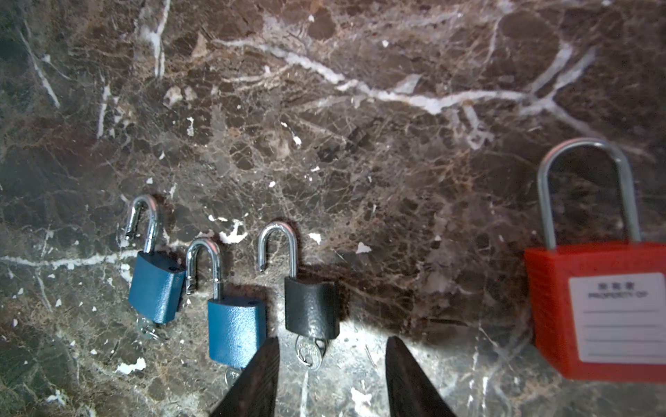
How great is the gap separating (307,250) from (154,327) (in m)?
0.135

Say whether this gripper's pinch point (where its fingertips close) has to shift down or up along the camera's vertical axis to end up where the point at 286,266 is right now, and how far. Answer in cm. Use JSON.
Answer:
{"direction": "up", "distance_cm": 2.2}

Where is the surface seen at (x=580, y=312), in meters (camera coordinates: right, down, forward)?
(0.095, 0.034, 0.088)

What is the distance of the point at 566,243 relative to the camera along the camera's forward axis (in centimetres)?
10.5

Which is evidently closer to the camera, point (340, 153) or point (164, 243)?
point (340, 153)

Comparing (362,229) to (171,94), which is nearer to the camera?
(362,229)

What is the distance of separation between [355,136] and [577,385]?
15.1 cm

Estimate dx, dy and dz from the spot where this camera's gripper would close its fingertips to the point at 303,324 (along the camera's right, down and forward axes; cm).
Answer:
(-1.3, 0.4, 3.2)

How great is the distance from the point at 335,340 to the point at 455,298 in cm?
6.9

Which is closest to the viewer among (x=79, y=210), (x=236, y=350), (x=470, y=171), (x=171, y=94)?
(x=470, y=171)

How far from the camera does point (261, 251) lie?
14.3cm

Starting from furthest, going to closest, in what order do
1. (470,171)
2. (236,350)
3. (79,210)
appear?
(79,210)
(236,350)
(470,171)

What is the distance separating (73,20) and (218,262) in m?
0.225

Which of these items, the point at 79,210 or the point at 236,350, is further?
the point at 79,210

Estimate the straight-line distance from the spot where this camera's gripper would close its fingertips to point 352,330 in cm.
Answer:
4.2

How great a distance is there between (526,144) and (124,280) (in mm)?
272

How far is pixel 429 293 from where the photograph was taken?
0.395 ft

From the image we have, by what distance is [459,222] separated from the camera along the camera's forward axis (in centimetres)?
11.6

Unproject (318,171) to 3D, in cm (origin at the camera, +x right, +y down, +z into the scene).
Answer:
(-0.7, -2.4, 13.6)

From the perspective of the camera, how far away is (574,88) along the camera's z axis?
0.336 ft

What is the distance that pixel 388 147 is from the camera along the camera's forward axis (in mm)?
124

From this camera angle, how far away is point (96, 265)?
18.9 cm

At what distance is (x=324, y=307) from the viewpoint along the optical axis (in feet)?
0.402

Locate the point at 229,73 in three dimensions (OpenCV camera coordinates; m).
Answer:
(-0.065, -0.086, 0.150)

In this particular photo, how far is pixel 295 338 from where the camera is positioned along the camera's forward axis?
0.142 meters

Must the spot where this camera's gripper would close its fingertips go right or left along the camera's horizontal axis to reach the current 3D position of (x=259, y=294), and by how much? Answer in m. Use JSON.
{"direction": "left", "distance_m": 0.044}

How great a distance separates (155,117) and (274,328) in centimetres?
16.1
